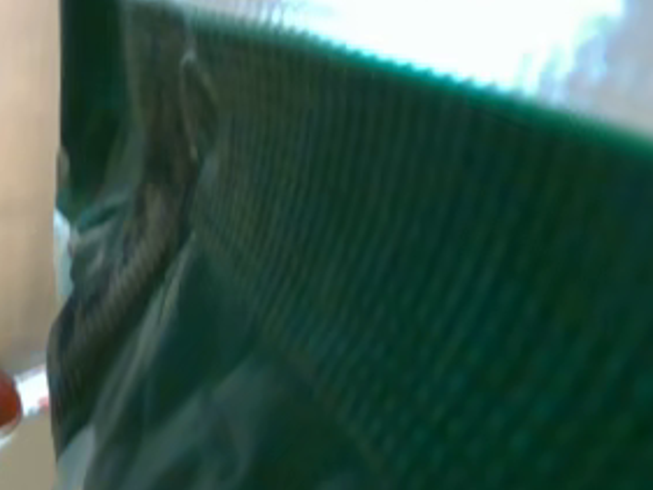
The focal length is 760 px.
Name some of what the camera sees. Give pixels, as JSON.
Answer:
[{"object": "packet", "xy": [465, 398]}]

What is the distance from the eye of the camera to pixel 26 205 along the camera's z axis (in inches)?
16.43

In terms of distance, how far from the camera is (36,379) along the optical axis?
2.398ft

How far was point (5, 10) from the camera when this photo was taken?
28.0 cm

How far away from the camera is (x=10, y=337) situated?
598 millimetres
